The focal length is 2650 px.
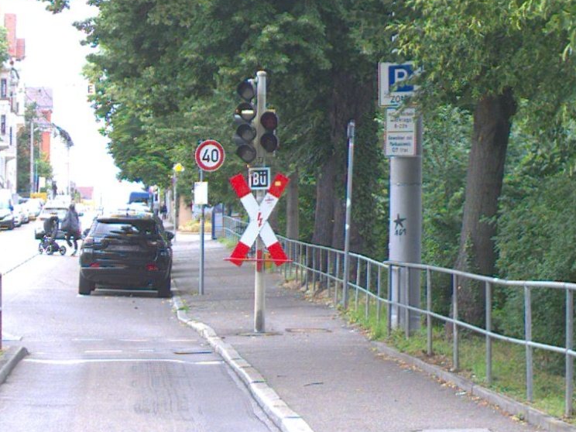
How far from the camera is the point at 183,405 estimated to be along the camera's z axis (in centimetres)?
2236

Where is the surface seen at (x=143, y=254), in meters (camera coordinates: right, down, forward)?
(-2.78, 0.74, 51.20)

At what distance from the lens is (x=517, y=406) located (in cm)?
2064

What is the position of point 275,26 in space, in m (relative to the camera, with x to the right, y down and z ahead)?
(-0.20, -2.95, 41.66)

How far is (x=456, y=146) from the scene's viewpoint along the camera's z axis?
39.2 m

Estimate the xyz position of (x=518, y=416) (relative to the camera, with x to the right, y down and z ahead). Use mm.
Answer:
(1731, 1496, 20041)

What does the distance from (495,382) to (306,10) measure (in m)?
20.6

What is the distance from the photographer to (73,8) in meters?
45.3

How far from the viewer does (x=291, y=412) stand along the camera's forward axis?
21129 mm

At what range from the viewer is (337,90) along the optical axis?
151 ft

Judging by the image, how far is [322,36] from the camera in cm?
4158

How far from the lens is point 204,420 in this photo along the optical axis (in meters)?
21.0

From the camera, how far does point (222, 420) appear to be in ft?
69.0
